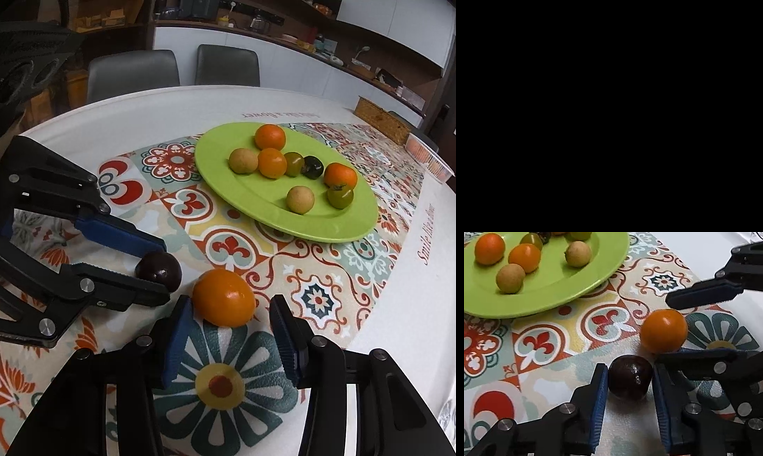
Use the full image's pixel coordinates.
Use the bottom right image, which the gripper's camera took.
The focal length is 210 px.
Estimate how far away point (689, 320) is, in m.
0.174
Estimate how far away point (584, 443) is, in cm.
6.5
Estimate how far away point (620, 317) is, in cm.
17.1
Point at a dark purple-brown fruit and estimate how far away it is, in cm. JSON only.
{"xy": [630, 379], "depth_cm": 11.1}
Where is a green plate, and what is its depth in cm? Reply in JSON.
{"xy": [530, 309], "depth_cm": 14.3}
